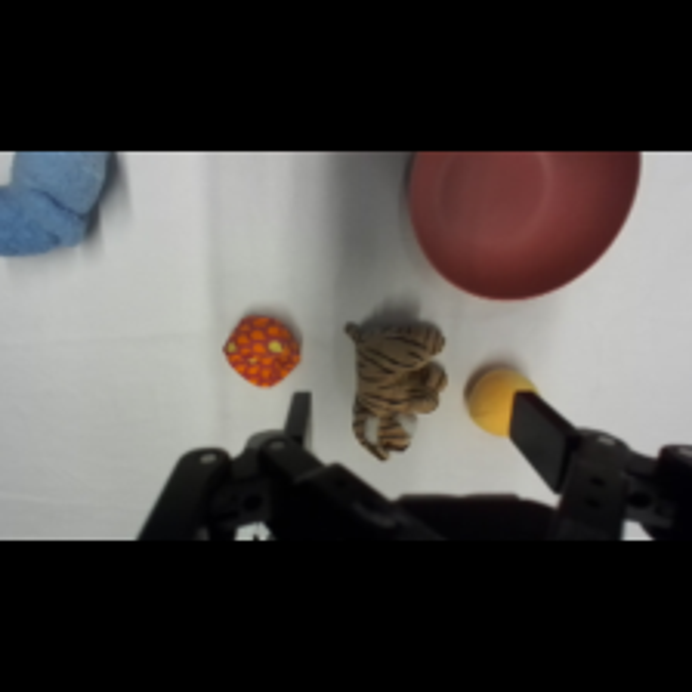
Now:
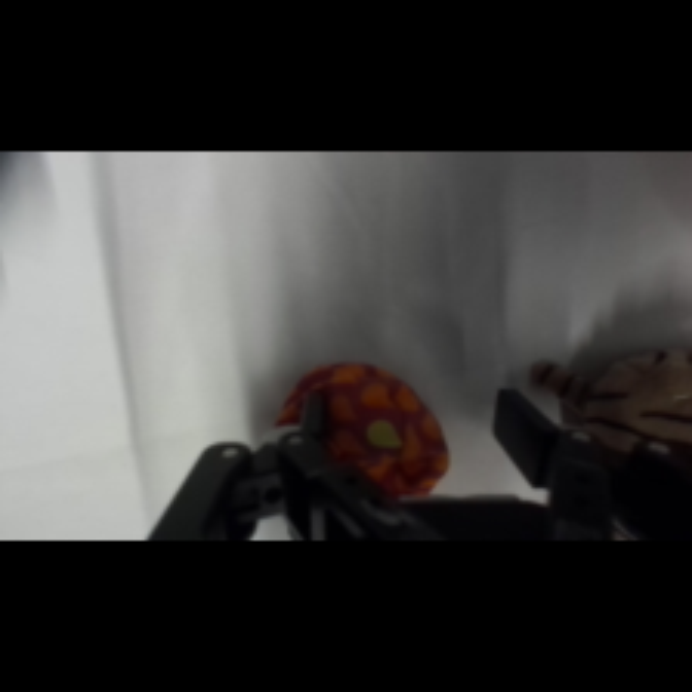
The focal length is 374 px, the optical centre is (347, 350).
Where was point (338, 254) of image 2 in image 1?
[267, 262]
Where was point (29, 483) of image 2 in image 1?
[108, 346]
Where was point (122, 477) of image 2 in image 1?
[155, 349]
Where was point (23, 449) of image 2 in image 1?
[107, 329]
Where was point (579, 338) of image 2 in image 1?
[367, 315]
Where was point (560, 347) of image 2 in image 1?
[359, 318]
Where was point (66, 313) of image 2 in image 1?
[135, 268]
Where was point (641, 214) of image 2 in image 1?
[397, 267]
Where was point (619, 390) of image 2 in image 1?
[364, 338]
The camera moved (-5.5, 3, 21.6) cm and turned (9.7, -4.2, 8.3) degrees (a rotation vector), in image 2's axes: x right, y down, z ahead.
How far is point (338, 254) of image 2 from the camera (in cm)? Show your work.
Match in image 1: (267, 262)
Lens distortion: small
Corrected for the turn = (267, 262) rotated by (-9.7, 4.2, -8.3) degrees = (290, 337)
Shift in y = 337 - 254 = 83 px
Pixels from centre = 337 - 350 = -13 px
Depth = (focal length * move down - pixels from centre * move ahead) / shift = (374 * 3 - (-13) * 21.6) / 83 = (1122 - (-280.8)) / 83 = 1402.8 / 83 = 16.9 cm
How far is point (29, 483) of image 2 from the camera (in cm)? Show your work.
Match in image 1: (108, 346)
Lens distortion: small
Corrected for the turn = (108, 346) rotated by (-9.7, 4.2, -8.3) degrees = (147, 441)
Shift in x = 147 - 29 = 118 px
Pixels from centre = 147 - 347 = -200 px
Depth = (focal length * move right - pixels from centre * move ahead) / shift = (374 * (-5.5) - (-200) * 21.6) / 118 = (-2057 - (-4320)) / 118 = 2263 / 118 = 19.2 cm
